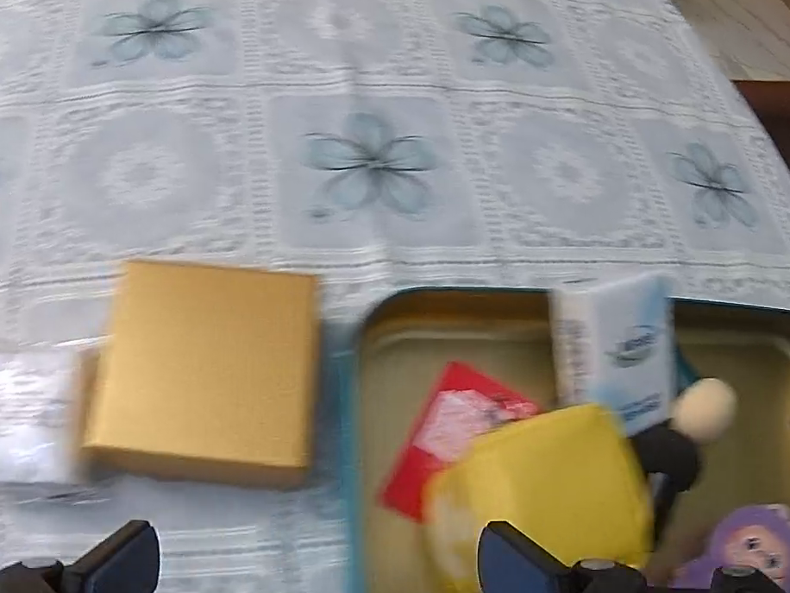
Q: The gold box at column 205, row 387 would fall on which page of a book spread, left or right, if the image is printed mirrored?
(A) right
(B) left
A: (A) right
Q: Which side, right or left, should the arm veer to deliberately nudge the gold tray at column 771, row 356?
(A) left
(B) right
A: (B) right
